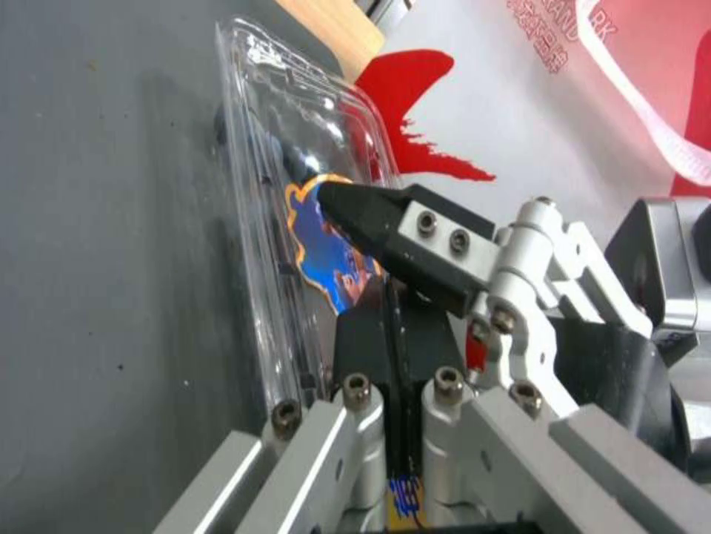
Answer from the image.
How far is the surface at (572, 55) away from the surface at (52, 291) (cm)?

25.2 centimetres

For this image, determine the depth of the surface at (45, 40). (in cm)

12.7 centimetres

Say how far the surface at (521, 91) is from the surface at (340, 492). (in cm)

21.3 centimetres

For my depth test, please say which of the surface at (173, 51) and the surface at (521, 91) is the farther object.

the surface at (521, 91)

